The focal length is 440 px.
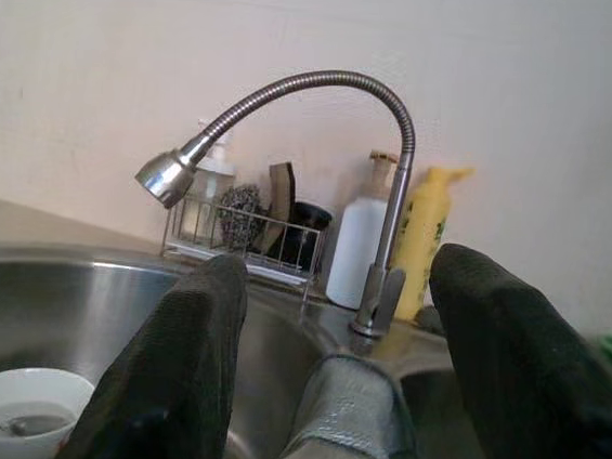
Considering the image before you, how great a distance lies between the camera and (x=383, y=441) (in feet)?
0.87

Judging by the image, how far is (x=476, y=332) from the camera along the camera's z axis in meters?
0.08

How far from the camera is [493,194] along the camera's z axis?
0.52 m

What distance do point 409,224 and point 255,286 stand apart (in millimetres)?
194

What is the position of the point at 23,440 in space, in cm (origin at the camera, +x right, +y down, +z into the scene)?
(-23.8, 17.7, 36.3)

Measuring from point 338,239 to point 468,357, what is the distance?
430mm

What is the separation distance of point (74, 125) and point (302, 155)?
34.6 cm

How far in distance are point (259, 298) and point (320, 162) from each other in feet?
0.62

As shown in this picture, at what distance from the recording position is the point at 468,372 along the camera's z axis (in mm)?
79

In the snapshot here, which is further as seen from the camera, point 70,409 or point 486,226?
point 486,226

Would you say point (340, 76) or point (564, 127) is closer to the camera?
point (340, 76)

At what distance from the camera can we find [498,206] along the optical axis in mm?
515

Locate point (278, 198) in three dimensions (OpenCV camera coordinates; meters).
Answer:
(-0.031, -0.035, 0.500)

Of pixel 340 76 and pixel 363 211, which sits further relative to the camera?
pixel 363 211

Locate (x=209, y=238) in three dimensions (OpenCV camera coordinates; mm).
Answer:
(-122, 12, 552)

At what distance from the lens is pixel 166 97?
0.60 meters

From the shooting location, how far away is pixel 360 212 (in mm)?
498

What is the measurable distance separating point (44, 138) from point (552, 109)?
0.69 meters

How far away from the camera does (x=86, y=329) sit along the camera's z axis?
471 millimetres

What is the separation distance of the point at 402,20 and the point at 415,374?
0.41 meters

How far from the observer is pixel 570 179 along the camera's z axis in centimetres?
50.2
